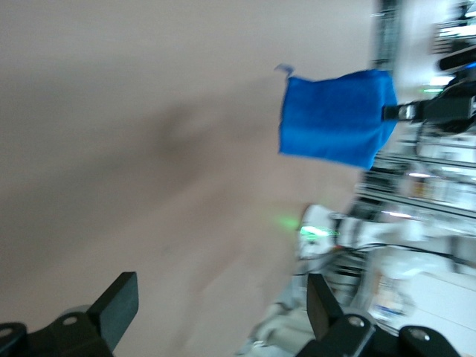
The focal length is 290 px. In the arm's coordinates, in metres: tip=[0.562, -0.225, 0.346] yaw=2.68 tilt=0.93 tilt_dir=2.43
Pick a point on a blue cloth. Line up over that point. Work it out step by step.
Blue cloth: pixel (331, 120)
Where the gripper would land: (19, 187)
Error right in the picture ≈ 0.306 m
Error up in the picture ≈ 0.070 m
Picture right, in the arm's axes = (cos(yaw), sin(yaw)) = (cos(2.68), sin(2.68)) = (-0.895, 0.445)
Picture up, in the arm's axes = (-sin(yaw), cos(yaw)) = (-0.445, -0.895)
Move = error right * picture right + error up * picture up = 0.306 * (-0.895, 0.445) + 0.070 * (-0.445, -0.895) = (-0.305, 0.074) m
Goal = tip + move = (0.562, -0.225) + (-0.305, 0.074) = (0.257, -0.151) m
Distance to move = sqrt((-0.305)^2 + 0.074^2) = 0.314 m
Already lined up (within 0.02 m)? 0.314 >= 0.02, so no
